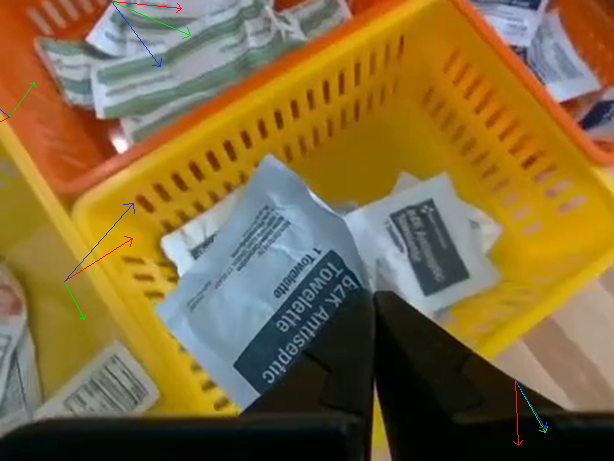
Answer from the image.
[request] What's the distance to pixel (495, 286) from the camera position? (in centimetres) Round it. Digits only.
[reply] 19
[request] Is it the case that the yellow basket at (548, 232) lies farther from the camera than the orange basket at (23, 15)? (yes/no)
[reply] No
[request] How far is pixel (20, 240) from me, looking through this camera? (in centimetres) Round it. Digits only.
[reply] 21
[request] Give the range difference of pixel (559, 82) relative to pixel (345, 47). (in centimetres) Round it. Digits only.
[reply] 5
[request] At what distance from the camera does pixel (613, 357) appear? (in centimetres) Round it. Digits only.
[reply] 20
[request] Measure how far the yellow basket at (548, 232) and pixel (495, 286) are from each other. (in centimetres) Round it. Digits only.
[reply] 3
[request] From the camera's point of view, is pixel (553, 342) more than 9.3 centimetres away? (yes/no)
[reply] Yes
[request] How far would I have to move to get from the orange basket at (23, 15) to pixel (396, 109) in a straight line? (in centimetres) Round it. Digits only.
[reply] 16
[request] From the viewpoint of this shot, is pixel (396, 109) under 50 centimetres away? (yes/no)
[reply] Yes
